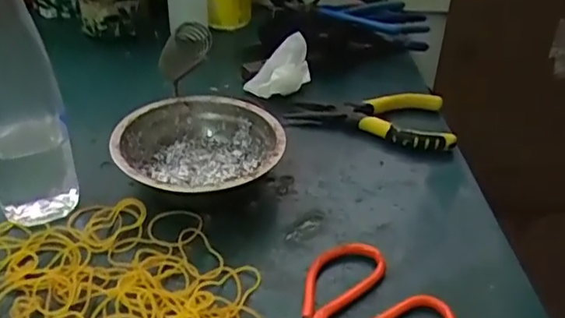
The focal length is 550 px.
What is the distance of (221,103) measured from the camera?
0.456 meters

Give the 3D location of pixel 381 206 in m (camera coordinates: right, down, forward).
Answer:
(0.075, 0.035, 0.413)

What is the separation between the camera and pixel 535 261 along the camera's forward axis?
3.070ft

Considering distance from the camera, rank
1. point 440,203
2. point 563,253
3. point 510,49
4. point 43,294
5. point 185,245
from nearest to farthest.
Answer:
1. point 43,294
2. point 185,245
3. point 440,203
4. point 510,49
5. point 563,253

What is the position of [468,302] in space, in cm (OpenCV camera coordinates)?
(11.6, 9.0, 34.2)

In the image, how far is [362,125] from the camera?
0.476 m

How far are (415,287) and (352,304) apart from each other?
0.155ft

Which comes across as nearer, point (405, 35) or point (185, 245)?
point (185, 245)

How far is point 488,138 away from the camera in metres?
0.875

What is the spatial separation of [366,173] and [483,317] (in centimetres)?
14.9

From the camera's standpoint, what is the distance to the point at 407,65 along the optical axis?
1.816 feet

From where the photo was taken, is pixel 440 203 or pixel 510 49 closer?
pixel 440 203

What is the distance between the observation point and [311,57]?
21.47 inches

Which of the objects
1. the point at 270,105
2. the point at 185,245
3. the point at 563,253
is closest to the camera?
the point at 185,245

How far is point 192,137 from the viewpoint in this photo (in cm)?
45.3

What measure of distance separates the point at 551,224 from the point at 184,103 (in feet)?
2.205

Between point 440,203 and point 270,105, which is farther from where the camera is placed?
point 270,105

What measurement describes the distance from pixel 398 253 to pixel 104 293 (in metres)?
0.192

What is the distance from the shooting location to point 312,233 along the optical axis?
0.389m

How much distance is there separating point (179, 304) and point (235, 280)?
1.61 inches

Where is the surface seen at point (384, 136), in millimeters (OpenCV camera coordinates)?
(89, -20, 479)

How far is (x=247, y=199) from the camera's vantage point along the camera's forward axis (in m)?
0.412

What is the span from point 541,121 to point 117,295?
72.9 cm
